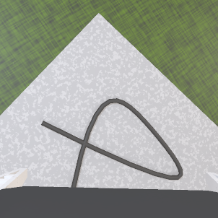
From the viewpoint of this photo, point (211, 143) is 37.6 cm away.
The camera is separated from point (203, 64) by 38.1 cm.
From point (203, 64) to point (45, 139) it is 21.9 cm.
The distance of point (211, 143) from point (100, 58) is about 17.6 cm.
